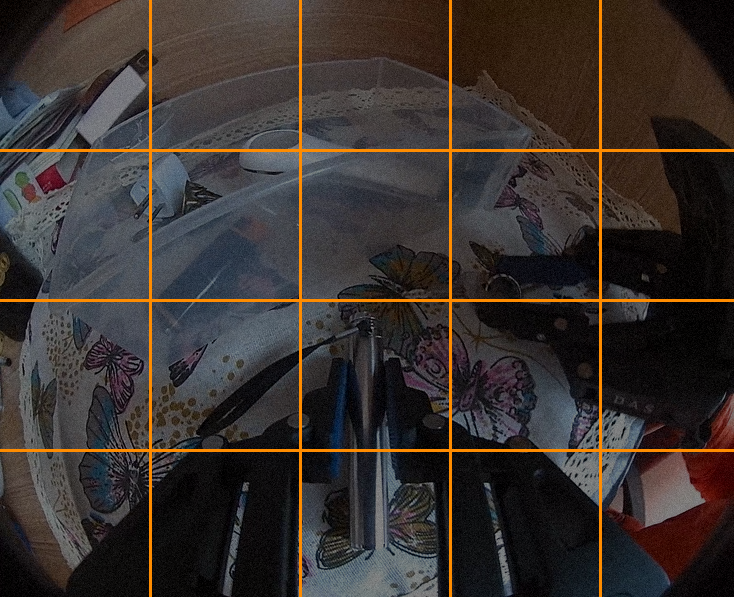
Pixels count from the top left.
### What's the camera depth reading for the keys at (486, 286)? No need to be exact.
161 millimeters

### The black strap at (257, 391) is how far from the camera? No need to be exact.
114 millimeters

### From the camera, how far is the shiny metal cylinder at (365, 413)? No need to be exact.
102 millimeters

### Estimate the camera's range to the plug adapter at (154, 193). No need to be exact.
136 millimeters

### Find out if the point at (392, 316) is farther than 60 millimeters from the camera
yes

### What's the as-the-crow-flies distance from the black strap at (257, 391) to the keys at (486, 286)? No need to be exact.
138 millimeters

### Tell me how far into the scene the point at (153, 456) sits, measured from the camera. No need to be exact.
87 millimeters

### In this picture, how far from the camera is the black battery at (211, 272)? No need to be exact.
89 millimeters

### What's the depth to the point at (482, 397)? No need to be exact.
126 millimeters

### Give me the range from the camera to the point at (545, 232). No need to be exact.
201 millimeters

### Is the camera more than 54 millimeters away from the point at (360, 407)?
yes

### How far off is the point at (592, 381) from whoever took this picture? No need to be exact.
80 millimeters

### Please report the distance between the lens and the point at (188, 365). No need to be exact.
114 millimeters

